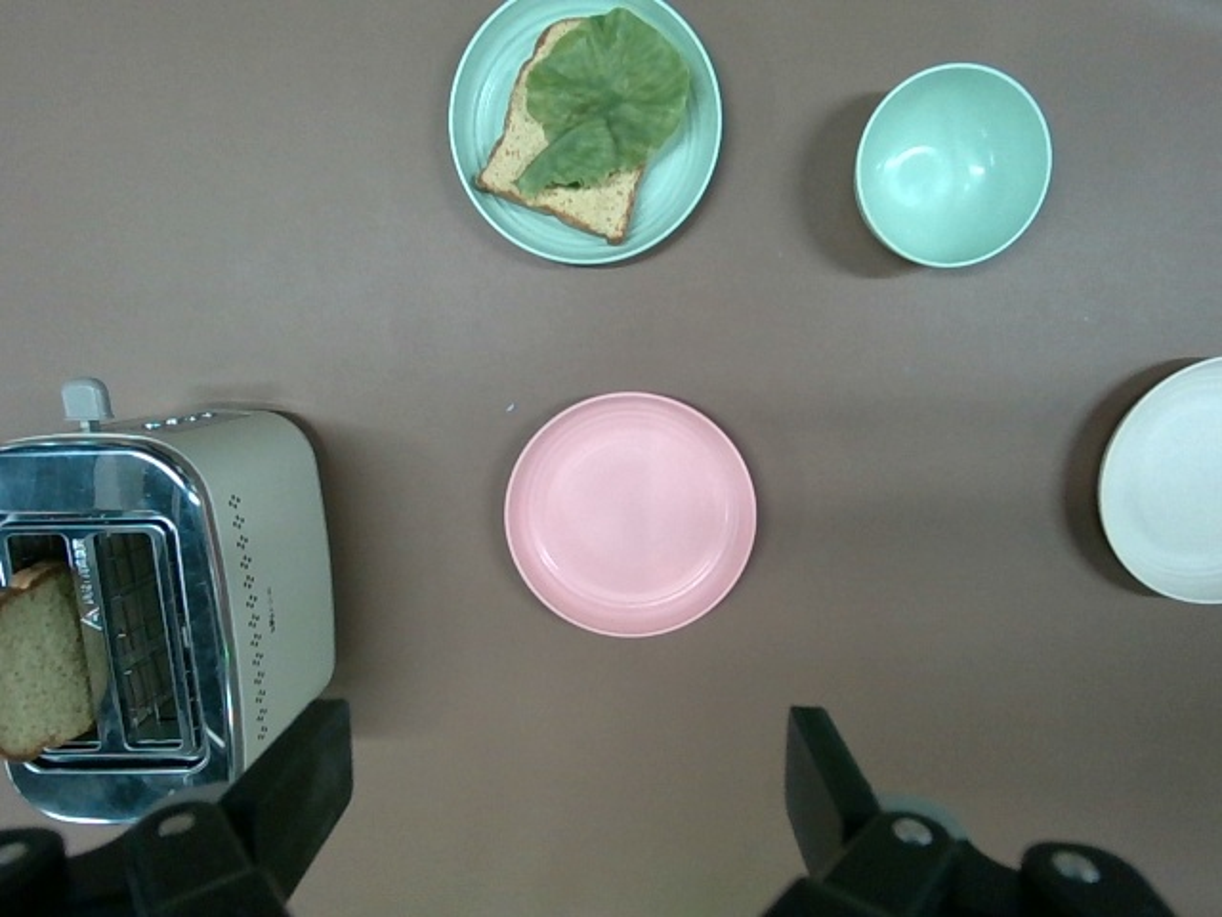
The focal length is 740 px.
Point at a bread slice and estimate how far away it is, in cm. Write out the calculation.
Position in the image: (39, 660)
Edges: (47, 562), (47, 747)
Apparent span = 747 - 562 = 185 px
True span ≈ 11.0 cm
Distance = focal length * true span / apparent span = 740 * 11.0 / 185 = 44.0 cm
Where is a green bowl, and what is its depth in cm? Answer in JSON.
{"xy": [953, 161], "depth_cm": 54.2}
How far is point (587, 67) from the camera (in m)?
0.525
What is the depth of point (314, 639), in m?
0.565
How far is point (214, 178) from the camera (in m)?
0.566
